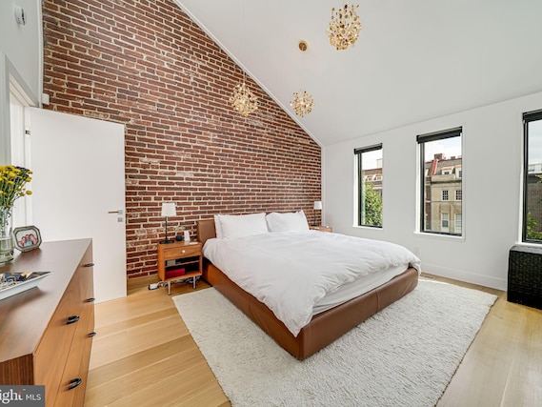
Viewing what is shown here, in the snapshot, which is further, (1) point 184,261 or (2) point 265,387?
(1) point 184,261

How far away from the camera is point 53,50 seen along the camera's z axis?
2.75 meters

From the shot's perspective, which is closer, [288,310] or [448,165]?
[288,310]

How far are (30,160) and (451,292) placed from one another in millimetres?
4929

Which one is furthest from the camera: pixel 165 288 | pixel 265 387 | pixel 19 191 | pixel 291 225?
pixel 291 225

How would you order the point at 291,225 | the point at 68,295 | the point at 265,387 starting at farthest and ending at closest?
the point at 291,225 → the point at 265,387 → the point at 68,295

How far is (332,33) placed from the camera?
196cm

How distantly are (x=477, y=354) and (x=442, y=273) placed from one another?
1938 mm

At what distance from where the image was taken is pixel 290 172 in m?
4.87

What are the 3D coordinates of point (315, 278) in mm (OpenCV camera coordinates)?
(360, 593, 1774)

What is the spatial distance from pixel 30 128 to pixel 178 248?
6.25 feet

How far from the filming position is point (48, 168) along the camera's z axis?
2512 millimetres

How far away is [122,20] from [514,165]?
5.40 metres

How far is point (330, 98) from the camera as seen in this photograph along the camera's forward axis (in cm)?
400

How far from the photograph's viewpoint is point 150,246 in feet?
10.8

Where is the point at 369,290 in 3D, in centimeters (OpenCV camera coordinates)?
(97, 85, 217)

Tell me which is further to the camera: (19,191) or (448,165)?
(448,165)

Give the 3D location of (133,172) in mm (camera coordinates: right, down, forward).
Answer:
(-1817, -407, 3166)

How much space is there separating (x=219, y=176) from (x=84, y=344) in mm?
2908

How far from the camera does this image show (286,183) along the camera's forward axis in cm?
482

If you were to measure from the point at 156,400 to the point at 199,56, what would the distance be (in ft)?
13.9

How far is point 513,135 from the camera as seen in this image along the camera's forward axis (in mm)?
2705

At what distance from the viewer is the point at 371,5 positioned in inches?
98.1
